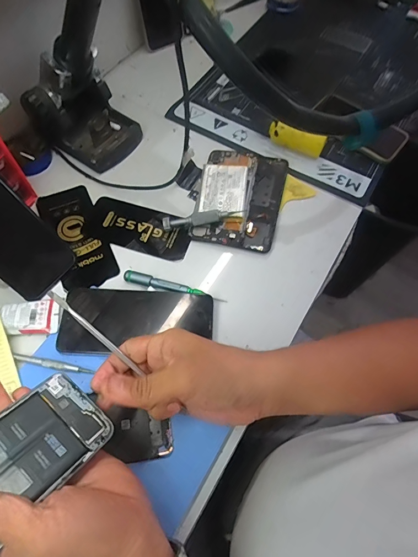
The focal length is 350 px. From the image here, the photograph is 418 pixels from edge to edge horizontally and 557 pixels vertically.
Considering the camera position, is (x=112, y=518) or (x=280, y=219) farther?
(x=280, y=219)

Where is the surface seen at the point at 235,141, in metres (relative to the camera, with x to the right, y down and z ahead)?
(0.042, -0.214, 0.540)

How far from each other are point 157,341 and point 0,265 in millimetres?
217

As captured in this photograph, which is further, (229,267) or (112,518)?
(229,267)

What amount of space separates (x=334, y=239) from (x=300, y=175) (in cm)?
11.3

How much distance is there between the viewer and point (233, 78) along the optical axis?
9.98 inches

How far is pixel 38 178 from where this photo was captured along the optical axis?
48.9 centimetres

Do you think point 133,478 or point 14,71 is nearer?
point 133,478

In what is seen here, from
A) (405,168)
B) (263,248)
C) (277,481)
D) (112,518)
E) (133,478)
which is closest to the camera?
(112,518)

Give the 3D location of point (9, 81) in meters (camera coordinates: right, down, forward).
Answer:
(-0.264, -0.261, 0.458)

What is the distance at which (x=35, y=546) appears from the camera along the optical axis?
0.203m

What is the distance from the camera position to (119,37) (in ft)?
1.972

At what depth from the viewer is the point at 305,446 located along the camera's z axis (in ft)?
1.304

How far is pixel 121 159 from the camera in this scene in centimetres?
50.4

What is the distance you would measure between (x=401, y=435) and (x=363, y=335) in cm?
10.1

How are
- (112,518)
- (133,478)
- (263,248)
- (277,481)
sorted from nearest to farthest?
(112,518)
(133,478)
(277,481)
(263,248)

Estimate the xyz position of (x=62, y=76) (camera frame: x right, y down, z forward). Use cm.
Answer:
(-17.7, -24.4, 41.9)

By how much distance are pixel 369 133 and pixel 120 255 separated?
306 millimetres

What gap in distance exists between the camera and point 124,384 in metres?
0.263

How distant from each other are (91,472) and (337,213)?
0.417m

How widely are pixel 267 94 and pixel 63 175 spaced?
35.4 centimetres

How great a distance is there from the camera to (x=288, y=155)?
0.520 meters

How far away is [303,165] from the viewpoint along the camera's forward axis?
51.4 centimetres
